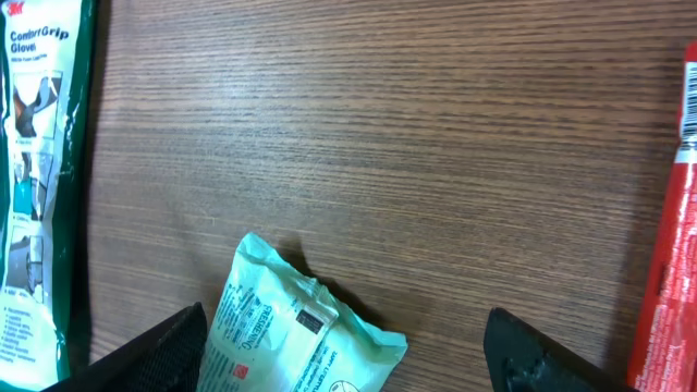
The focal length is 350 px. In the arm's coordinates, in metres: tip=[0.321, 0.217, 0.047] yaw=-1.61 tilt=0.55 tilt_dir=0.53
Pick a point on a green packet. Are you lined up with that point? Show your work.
Green packet: pixel (291, 342)
Spot straight below the gripper: (388, 280)
Offset right in the image ≈ -0.033 m
Offset up in the image ≈ -0.021 m
Image right, in the arm's axes = (cos(yaw), sin(yaw)) = (cos(-1.61), sin(-1.61)) = (-0.039, -0.999)
Image up, in the arm's axes = (-sin(yaw), cos(yaw)) = (0.999, -0.039)
Move = offset right · image right + offset up · image up = -0.033 · (-0.039, -0.999) + (-0.021) · (0.999, -0.039) = (-0.020, 0.034) m
New position = tip + move = (0.321, 0.217) + (-0.020, 0.034) = (0.301, 0.251) m
Length of the move = √((-0.020)² + 0.034²) = 0.039 m
Lined up (within 0.02 m)? 0.039 ≥ 0.02, so no
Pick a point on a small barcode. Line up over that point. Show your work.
Small barcode: pixel (688, 121)
Spot straight below the gripper: (388, 280)
Offset right in the image ≈ 0.098 m
Offset up in the image ≈ 0.060 m
Image right, in the arm's axes = (cos(yaw), sin(yaw)) = (cos(-1.61), sin(-1.61)) = (-0.039, -0.999)
Image up, in the arm's axes = (-sin(yaw), cos(yaw)) = (0.999, -0.039)
Move = offset right · image right + offset up · image up = 0.098 · (-0.039, -0.999) + 0.060 · (0.999, -0.039) = (0.056, -0.100) m
New position = tip + move = (0.321, 0.217) + (0.056, -0.100) = (0.377, 0.117) m
Length of the move = √(0.056² + (-0.100)²) = 0.115 m
Lined up before moving (within 0.02 m)? 0.115 ≥ 0.02, so no
